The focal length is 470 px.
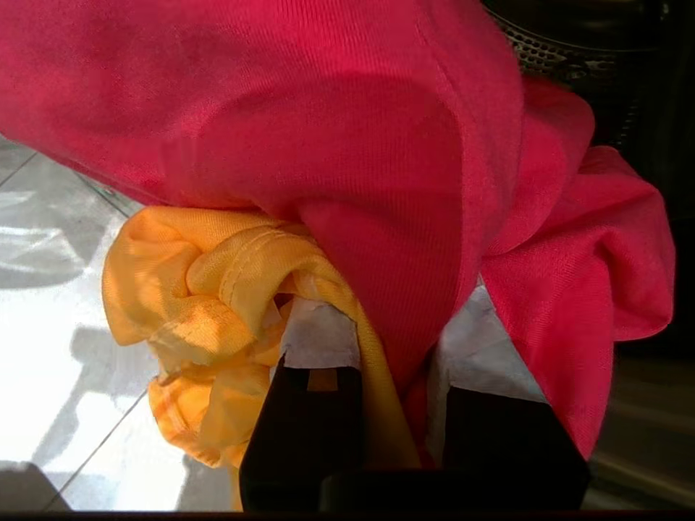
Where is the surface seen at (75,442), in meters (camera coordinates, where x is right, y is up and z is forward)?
(-0.360, -0.241, 0.608)

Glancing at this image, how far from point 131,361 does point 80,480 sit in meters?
0.161

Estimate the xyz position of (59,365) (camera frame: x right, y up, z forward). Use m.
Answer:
(-0.389, -0.142, 0.621)

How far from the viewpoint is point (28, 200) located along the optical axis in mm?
650

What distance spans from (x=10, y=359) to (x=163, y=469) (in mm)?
249

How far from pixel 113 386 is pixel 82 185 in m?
0.290

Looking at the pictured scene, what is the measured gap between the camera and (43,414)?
0.605 meters

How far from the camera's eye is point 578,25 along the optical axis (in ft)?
1.760

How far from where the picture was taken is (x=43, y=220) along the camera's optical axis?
650mm

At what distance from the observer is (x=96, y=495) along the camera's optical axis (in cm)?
60.2

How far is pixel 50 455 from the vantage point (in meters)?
0.597

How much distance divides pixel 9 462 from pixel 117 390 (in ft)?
0.487

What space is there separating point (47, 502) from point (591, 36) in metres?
0.879

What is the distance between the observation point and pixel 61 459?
600 millimetres

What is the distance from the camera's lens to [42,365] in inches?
24.22

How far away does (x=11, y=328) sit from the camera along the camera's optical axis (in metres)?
0.615

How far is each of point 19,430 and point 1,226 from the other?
276 mm

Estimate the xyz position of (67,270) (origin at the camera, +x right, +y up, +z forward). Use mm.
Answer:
(-392, -15, 646)
